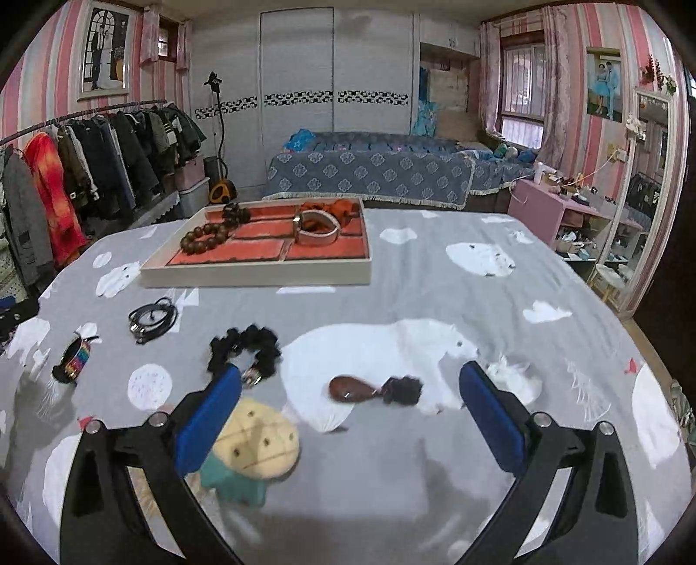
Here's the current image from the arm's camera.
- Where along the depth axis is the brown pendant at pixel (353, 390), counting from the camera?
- 199 mm
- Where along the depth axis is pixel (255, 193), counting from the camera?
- 3099 mm
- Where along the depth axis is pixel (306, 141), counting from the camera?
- 2486 mm
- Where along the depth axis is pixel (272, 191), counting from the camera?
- 1490 mm
